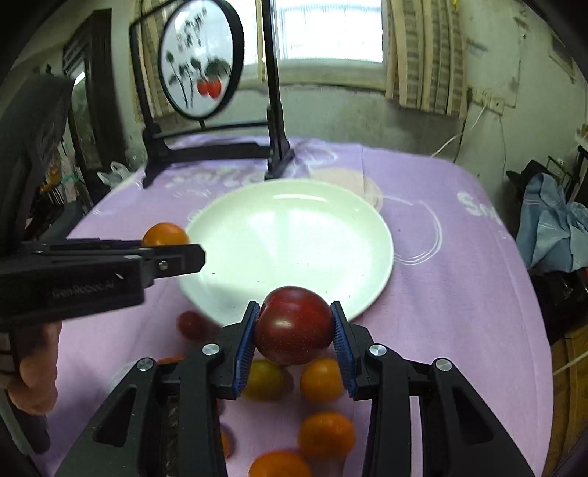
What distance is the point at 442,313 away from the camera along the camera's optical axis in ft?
0.649

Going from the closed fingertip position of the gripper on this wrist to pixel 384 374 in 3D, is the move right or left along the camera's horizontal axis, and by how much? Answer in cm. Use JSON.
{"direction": "right", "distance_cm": 2.7}

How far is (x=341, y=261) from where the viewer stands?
0.856ft

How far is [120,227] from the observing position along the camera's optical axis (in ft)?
1.132

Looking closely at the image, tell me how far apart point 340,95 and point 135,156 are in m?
1.373

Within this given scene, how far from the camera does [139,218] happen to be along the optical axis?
0.360 meters

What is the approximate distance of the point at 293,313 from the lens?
0.094 m

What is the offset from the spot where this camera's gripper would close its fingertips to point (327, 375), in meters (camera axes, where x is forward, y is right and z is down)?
(0.024, 0.024, 0.060)

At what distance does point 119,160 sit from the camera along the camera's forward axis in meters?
1.121

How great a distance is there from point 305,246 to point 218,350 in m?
0.218

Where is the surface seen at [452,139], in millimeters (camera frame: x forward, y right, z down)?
(685, 647, -458)

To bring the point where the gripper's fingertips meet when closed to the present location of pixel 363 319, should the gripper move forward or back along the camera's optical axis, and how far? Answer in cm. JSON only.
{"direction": "forward", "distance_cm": 8.1}

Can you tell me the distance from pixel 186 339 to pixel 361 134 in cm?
102.9

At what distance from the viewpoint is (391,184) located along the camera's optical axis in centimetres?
36.5

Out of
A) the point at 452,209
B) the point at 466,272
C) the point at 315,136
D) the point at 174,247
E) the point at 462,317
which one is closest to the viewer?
the point at 174,247

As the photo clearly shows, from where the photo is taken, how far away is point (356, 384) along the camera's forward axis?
61 millimetres

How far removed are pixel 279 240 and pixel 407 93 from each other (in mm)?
688

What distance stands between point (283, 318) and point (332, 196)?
262 millimetres

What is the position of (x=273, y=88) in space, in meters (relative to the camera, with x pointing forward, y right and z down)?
(0.324, -0.038, -0.285)

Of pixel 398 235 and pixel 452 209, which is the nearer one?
pixel 398 235

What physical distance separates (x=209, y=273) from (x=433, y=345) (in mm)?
257

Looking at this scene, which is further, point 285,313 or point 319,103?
point 319,103

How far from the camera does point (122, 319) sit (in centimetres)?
21.4

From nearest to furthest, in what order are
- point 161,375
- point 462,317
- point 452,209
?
point 161,375 → point 462,317 → point 452,209

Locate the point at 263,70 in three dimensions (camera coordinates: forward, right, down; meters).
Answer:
(0.772, -0.143, -0.807)

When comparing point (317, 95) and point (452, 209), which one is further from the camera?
point (317, 95)

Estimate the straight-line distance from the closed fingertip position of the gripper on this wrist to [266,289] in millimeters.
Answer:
115
